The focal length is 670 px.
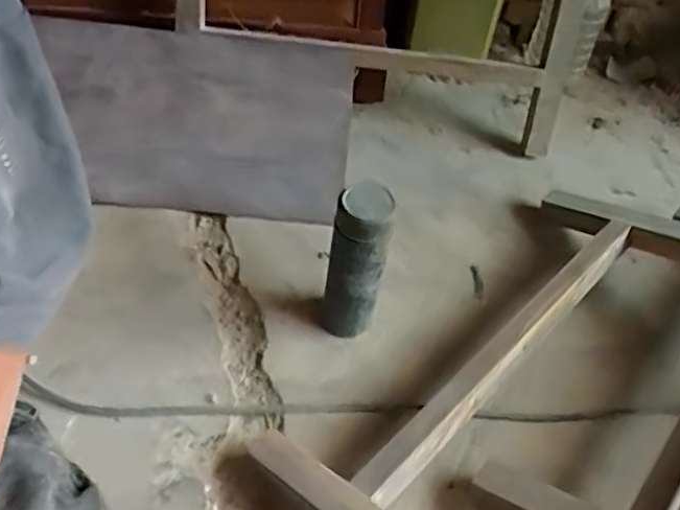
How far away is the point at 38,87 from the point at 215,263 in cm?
61.2

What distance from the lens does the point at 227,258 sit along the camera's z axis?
3.116 ft

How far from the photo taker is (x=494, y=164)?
1.23 m

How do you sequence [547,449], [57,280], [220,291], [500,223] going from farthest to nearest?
[500,223]
[220,291]
[547,449]
[57,280]

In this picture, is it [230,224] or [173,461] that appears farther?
[230,224]

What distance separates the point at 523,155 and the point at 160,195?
2.122 ft

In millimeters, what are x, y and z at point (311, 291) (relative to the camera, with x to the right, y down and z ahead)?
(-38, 49, 913)

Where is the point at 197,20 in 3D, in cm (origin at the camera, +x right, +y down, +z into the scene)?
(-22.4, -37.0, 106.2)

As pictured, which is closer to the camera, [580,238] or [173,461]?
[173,461]

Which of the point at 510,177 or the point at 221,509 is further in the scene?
the point at 510,177

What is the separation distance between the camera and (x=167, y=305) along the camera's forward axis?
0.89 metres

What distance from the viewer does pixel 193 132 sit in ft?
3.42

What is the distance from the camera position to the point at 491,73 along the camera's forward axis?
1.15 m

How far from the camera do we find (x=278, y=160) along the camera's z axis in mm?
1025

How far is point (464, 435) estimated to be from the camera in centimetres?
82.2

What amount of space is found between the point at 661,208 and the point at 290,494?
2.707 ft

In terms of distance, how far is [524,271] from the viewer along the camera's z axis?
1.00 meters

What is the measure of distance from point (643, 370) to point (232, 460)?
56.3 cm

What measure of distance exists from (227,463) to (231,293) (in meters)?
0.24

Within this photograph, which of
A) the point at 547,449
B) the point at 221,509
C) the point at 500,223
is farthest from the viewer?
the point at 500,223

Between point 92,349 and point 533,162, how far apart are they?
31.92 inches

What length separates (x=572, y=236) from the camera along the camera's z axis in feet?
3.38

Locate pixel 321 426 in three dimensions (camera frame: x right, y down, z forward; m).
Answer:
(-0.022, 0.204, 0.796)
